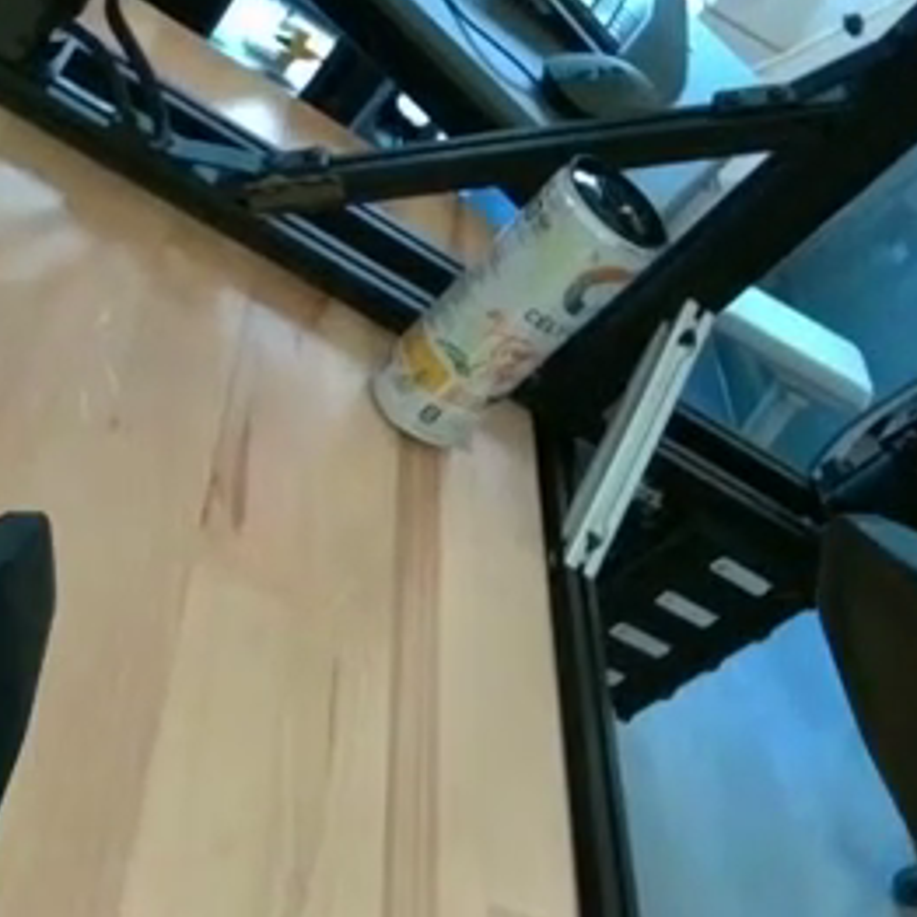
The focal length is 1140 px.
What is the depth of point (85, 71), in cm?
58.0
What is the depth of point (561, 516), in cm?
60.0
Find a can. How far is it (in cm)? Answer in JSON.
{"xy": [579, 243], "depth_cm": 48.7}
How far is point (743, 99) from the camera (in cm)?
52.8
